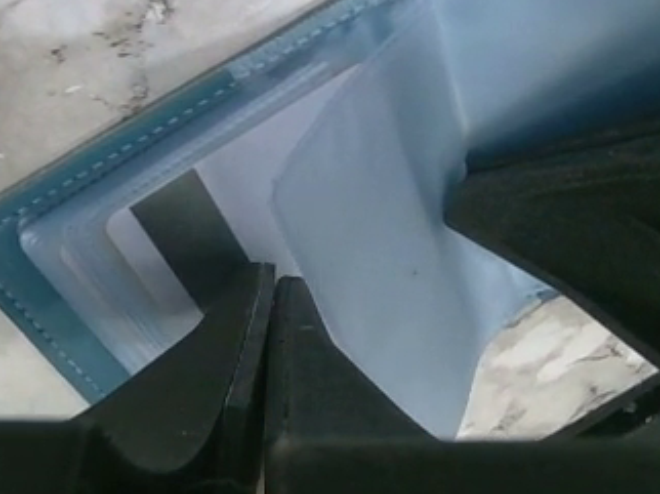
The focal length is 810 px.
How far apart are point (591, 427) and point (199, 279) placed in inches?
6.82

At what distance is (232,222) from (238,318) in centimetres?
4.1

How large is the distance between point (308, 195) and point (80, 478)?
0.119m

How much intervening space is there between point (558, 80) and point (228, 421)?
111mm

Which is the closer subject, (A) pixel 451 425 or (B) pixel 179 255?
(B) pixel 179 255

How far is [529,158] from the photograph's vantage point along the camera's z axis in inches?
6.39

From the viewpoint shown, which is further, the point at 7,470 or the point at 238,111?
the point at 238,111

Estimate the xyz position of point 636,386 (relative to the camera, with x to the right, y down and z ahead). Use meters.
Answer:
(0.101, 0.046, 0.270)

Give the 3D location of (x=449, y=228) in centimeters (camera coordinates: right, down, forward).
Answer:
(2.6, -0.4, 17.8)

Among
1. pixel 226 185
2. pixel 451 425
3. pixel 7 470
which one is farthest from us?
pixel 451 425

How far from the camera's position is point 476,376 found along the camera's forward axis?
0.227m

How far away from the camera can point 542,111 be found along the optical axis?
0.544 feet

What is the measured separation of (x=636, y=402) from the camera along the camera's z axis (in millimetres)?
278

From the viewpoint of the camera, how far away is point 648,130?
149mm

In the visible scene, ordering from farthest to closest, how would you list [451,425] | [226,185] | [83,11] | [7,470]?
[451,425] > [226,185] > [83,11] > [7,470]

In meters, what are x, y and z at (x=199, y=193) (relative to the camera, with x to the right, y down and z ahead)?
(-0.024, -0.010, 0.147)

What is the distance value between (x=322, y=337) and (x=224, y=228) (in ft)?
0.166

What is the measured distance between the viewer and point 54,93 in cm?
13.0

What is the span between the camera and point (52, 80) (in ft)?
0.423

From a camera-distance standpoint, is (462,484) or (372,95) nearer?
(462,484)

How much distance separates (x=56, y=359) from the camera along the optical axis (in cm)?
16.0

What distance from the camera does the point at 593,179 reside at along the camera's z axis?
150 millimetres

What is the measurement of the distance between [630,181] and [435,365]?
0.068 m
